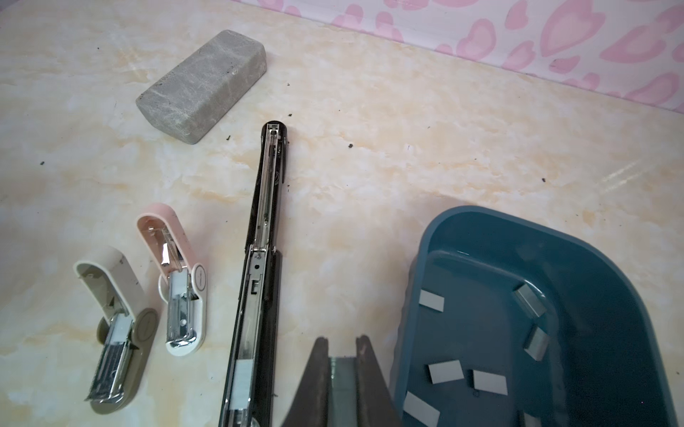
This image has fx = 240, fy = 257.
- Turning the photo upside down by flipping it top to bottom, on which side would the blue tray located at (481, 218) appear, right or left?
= right
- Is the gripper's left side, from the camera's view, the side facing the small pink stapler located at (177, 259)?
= yes
